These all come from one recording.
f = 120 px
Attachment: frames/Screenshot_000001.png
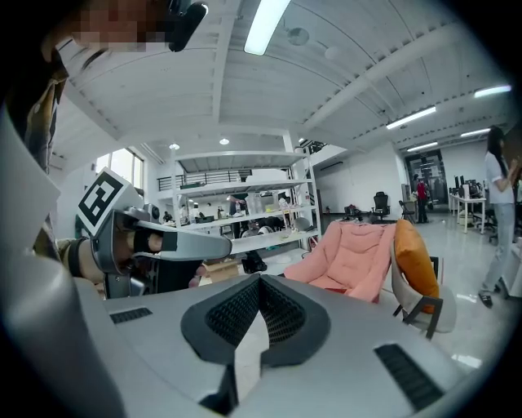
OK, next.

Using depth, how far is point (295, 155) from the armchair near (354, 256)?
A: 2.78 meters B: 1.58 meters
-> B
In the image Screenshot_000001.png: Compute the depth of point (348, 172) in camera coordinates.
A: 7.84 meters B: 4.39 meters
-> B
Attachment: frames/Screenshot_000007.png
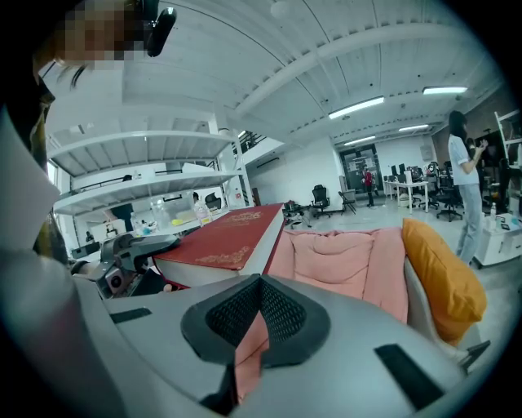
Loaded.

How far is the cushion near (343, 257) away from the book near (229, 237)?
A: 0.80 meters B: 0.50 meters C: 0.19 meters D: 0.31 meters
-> B
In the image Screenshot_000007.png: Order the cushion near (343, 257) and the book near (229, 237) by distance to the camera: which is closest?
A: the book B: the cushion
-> A
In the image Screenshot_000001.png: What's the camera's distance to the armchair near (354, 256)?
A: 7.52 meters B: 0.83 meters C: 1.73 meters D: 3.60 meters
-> B
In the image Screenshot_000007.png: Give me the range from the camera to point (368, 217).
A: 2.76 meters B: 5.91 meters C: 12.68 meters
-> A
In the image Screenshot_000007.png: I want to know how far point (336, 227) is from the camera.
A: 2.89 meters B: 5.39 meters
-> A
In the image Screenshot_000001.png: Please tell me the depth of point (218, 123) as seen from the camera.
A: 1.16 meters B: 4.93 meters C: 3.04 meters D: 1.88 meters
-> D
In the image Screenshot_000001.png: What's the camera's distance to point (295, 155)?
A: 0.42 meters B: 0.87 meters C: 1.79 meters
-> C
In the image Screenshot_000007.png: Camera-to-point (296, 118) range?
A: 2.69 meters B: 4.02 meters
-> A
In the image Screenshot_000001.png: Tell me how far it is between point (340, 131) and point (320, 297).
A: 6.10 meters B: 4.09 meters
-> B
